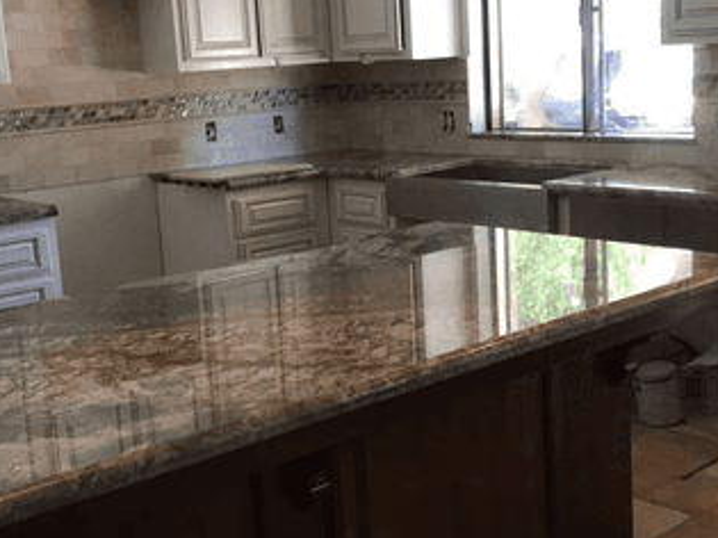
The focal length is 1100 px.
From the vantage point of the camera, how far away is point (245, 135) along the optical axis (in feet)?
18.1

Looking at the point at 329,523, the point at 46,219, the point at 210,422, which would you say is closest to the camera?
the point at 210,422

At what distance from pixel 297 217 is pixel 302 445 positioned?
3396 mm

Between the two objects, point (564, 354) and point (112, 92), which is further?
point (112, 92)

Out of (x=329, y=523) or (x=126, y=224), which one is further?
(x=126, y=224)

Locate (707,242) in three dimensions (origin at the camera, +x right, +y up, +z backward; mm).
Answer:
(1312, 99, -4096)

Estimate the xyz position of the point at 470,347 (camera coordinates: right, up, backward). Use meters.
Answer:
(0.19, -0.14, -1.89)

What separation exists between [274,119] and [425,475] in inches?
144

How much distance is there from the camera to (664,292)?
7.34 feet

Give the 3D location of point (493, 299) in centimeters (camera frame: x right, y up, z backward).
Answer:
(27, -6, -221)

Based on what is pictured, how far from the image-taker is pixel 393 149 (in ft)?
18.6

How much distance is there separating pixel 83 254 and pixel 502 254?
2888 millimetres

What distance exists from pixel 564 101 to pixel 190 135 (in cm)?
180

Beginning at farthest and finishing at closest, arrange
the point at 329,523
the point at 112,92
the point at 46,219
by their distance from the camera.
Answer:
the point at 112,92, the point at 46,219, the point at 329,523

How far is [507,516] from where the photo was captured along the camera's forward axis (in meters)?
2.40

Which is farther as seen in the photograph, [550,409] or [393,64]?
[393,64]

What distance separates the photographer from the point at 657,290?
224cm

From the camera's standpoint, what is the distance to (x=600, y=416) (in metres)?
2.59

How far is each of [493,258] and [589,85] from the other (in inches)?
90.5

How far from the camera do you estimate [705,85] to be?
13.9 feet

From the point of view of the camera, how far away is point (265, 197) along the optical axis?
494 cm

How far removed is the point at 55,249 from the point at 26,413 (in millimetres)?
2739

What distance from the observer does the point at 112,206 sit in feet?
16.8
